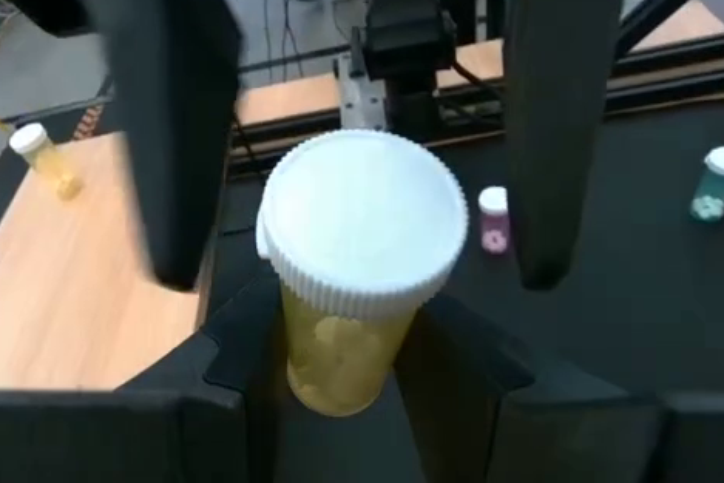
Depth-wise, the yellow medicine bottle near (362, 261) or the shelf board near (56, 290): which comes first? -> The yellow medicine bottle.
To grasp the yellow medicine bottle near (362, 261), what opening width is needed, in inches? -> My estimate is 0.9 in.
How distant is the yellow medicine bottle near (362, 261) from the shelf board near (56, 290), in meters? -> The distance is about 0.332 m.
